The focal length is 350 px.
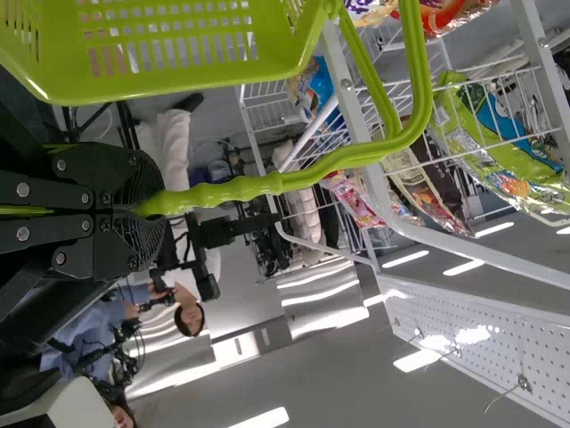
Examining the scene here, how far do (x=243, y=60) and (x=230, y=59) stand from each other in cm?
1.2

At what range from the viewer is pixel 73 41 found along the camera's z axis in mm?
267

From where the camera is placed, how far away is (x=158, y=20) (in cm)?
29.4

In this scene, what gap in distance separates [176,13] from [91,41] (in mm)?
74

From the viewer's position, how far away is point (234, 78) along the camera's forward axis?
0.302 meters

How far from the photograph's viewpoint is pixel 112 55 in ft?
0.924

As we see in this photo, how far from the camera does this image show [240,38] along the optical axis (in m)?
0.312

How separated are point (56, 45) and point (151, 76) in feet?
0.225

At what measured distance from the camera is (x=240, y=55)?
0.313 metres

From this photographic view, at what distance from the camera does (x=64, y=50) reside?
264mm

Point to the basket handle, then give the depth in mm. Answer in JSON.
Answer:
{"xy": [235, 190], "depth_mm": 170}

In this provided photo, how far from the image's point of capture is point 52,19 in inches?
10.15

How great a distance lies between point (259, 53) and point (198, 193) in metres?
0.197

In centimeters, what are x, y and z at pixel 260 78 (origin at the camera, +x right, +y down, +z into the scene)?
(-2.1, -11.5, 30.5)

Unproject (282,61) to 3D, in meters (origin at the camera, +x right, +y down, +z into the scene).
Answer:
(-0.001, -0.128, 0.301)
